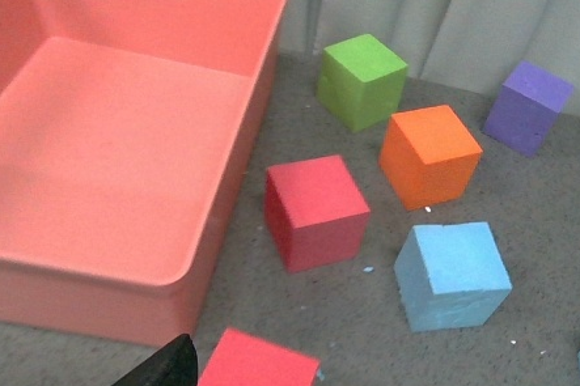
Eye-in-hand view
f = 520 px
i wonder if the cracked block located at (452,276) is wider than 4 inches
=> no
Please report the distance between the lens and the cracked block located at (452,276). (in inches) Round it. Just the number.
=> 14
